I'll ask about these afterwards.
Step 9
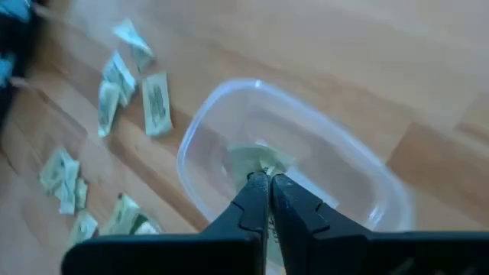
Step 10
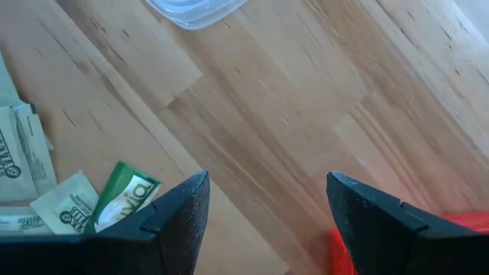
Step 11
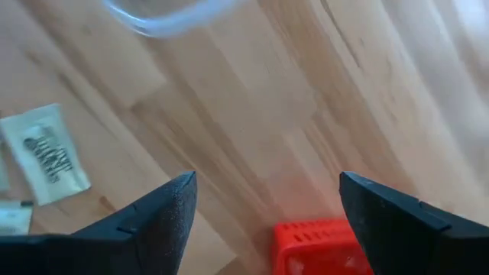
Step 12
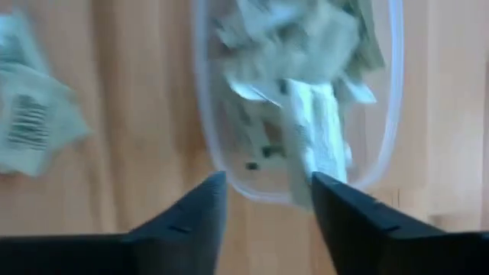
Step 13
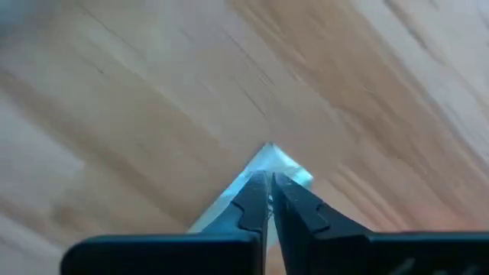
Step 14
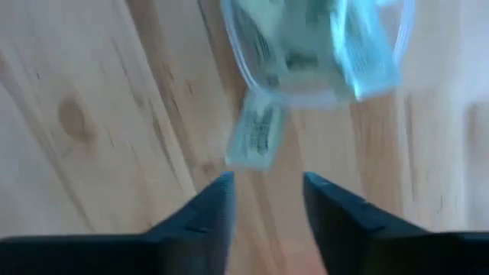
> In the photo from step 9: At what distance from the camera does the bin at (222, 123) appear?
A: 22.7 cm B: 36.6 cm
A
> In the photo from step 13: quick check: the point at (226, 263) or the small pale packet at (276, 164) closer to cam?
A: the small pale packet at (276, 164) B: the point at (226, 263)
B
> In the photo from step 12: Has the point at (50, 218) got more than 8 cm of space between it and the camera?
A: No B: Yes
B
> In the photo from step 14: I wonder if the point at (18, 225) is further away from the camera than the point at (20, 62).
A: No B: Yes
B
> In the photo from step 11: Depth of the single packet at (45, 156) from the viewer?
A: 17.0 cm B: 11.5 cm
A
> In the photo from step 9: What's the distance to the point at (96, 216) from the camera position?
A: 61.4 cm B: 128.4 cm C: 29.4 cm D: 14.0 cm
C
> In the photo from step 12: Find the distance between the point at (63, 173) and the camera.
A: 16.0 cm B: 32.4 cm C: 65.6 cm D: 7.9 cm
A
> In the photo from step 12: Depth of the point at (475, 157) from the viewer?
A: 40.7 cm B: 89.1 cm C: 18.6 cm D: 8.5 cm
C
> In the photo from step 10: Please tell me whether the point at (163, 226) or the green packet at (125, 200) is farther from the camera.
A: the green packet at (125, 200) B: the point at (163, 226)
A
